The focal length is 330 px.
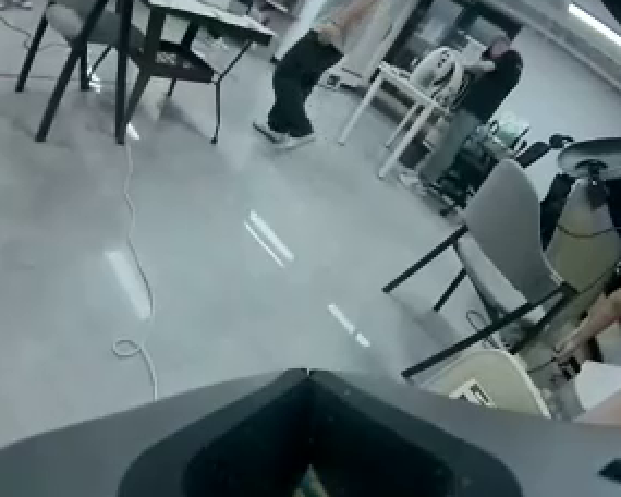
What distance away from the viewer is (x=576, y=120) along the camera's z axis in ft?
12.645

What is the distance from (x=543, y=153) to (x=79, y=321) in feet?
11.311

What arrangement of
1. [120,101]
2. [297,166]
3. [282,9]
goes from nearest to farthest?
1. [120,101]
2. [297,166]
3. [282,9]

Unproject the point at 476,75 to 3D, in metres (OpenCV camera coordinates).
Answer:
(1.392, -1.420, 2.355)

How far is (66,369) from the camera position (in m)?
0.649

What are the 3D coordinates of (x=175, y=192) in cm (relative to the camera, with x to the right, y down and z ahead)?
(-55.0, -22.0, 127.1)

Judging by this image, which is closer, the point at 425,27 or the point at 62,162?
the point at 62,162

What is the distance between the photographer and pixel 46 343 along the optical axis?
0.656 m

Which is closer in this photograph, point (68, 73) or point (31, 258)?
point (31, 258)

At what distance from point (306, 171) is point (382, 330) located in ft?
3.843

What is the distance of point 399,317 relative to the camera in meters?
1.475

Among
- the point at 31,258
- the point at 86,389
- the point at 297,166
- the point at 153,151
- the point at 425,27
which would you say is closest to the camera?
the point at 86,389

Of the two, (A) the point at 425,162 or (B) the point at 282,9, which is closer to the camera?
(A) the point at 425,162

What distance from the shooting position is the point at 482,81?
7.715 ft

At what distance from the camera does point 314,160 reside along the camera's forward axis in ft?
7.574

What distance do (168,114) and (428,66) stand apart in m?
1.965

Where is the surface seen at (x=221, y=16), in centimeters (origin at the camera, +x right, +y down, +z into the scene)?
(-36.8, -94.4, 113.1)

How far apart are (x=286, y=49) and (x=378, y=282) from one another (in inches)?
150.77

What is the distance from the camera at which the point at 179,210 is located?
121.7cm

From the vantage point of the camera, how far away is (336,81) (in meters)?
4.794

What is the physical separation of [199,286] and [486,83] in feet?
8.820

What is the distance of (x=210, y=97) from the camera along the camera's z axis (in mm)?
2183

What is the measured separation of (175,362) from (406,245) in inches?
63.28
